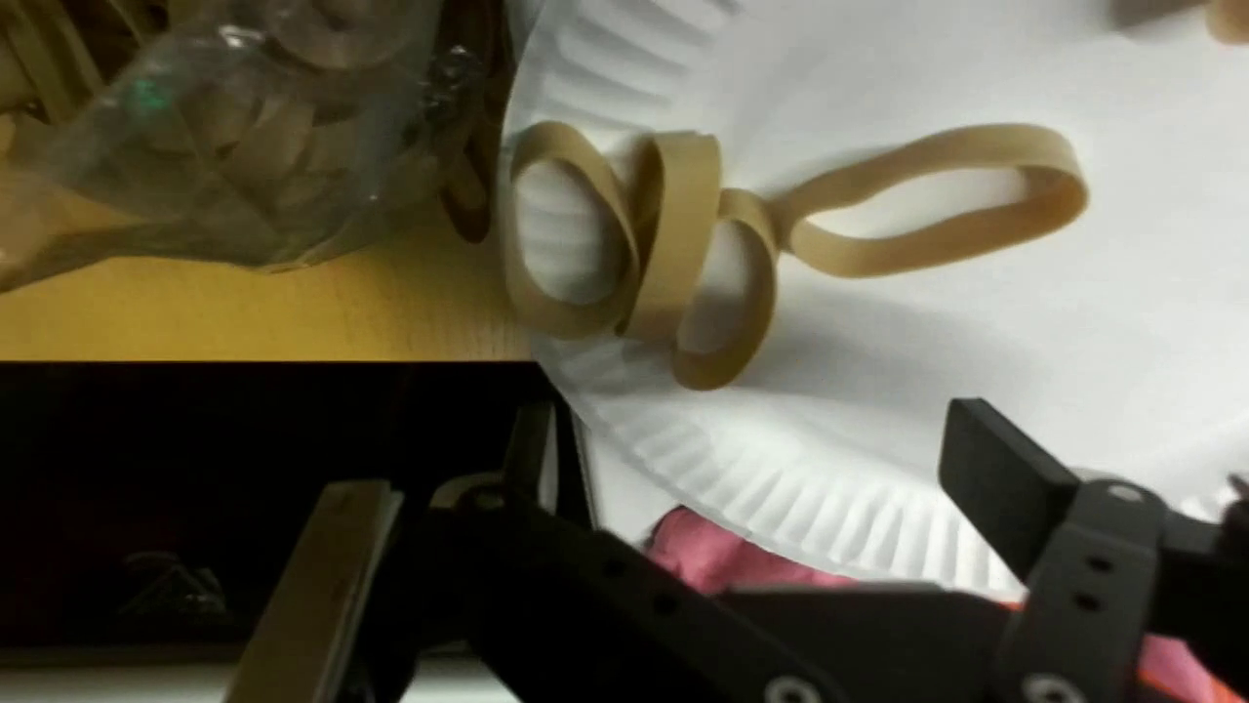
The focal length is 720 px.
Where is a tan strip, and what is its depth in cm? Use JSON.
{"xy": [1026, 147], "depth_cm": 13.6}
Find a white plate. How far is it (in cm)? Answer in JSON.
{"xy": [1081, 328], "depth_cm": 17.0}
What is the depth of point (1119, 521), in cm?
11.0
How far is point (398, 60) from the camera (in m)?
0.152
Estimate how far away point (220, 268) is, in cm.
37.2
